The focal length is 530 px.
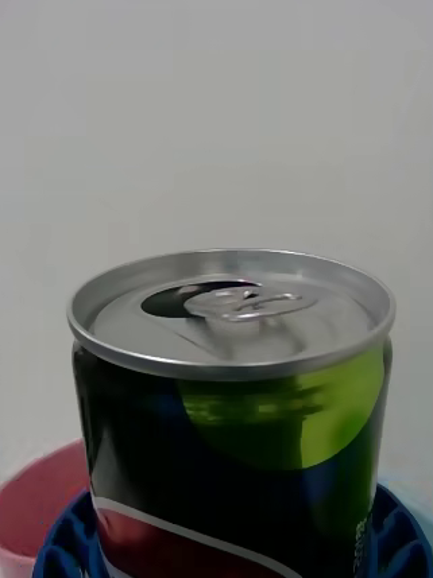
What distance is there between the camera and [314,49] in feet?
0.94

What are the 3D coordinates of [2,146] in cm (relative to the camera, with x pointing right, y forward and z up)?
(-21.2, 53.5, 14.1)

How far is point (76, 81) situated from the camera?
0.43m

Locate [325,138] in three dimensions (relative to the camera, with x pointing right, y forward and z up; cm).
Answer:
(6.0, 29.4, 8.3)

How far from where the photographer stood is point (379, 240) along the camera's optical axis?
287mm

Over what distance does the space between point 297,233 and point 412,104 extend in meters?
0.10

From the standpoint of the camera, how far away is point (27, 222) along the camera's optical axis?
0.54 m

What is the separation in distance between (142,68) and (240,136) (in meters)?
0.10

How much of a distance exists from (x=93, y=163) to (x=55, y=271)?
133 millimetres

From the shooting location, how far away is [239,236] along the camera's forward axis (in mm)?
354

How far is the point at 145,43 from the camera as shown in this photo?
1.210 feet

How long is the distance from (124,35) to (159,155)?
0.09 m

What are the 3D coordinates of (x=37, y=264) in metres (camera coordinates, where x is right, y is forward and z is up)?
(-0.183, 0.548, 0.024)

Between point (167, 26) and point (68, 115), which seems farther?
point (68, 115)

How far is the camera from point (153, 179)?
1.301ft

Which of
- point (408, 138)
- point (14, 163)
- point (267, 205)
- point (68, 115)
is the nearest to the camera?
point (408, 138)

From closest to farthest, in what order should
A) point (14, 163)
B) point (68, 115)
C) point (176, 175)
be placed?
1. point (176, 175)
2. point (68, 115)
3. point (14, 163)

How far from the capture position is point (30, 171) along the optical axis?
0.51 metres

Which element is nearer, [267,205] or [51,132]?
[267,205]

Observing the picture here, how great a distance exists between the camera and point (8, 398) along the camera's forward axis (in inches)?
27.39

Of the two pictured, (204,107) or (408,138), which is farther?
(204,107)

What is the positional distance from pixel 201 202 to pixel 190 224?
0.064 feet

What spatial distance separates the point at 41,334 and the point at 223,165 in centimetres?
33.3
